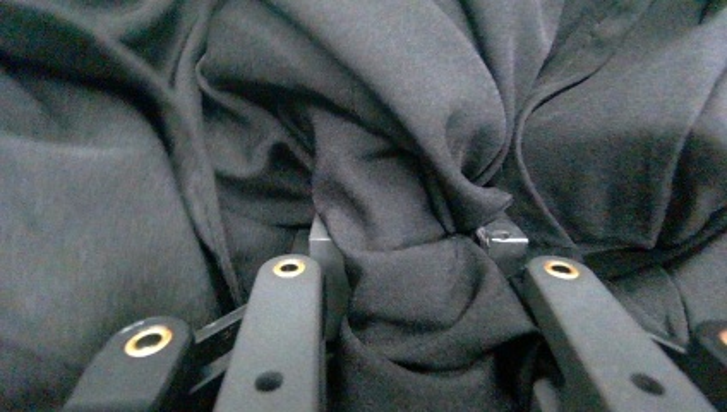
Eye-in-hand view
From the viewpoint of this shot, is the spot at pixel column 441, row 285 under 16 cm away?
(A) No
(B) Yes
B
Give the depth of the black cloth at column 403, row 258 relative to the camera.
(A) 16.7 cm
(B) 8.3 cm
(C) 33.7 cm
B
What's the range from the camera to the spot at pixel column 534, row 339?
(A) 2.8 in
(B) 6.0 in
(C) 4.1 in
A
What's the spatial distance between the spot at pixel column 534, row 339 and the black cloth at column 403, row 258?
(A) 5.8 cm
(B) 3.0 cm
B
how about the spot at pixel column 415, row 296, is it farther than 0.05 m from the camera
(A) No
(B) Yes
B
